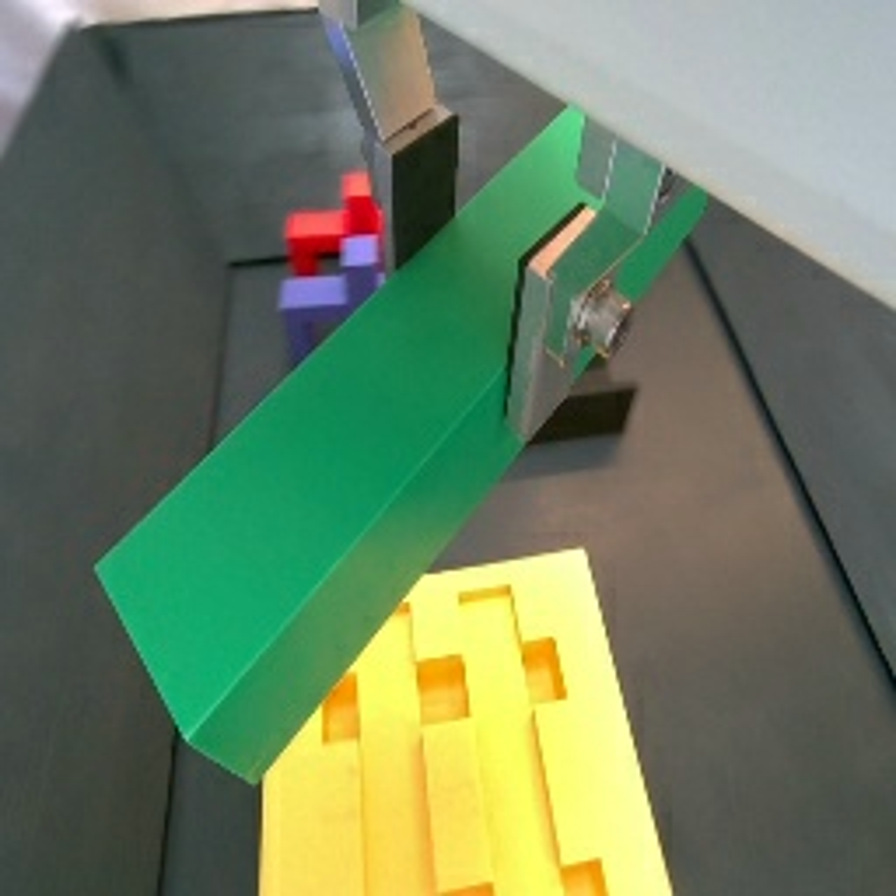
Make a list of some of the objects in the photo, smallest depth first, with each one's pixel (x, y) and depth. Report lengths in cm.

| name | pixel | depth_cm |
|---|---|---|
| yellow puzzle board | [481, 743] | 34.9 |
| purple block | [358, 260] | 48.4 |
| purple block | [306, 302] | 50.8 |
| red block | [362, 211] | 54.0 |
| red block | [309, 236] | 55.5 |

